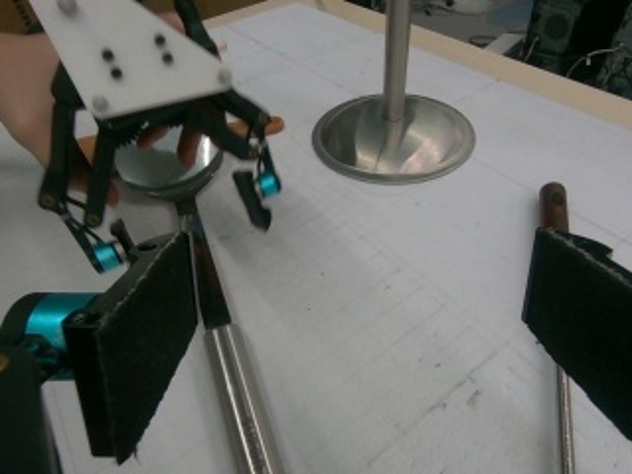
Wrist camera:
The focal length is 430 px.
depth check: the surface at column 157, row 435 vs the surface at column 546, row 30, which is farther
the surface at column 546, row 30
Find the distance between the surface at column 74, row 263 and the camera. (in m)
0.316 m
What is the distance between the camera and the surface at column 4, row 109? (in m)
0.235 m
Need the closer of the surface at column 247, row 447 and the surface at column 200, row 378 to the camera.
the surface at column 247, row 447
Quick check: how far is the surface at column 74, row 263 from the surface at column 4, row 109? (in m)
0.122 m
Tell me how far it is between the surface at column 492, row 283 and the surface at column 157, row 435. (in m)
0.214 m
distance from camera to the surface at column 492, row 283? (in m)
0.273 m
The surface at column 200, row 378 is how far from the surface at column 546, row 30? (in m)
1.653 m
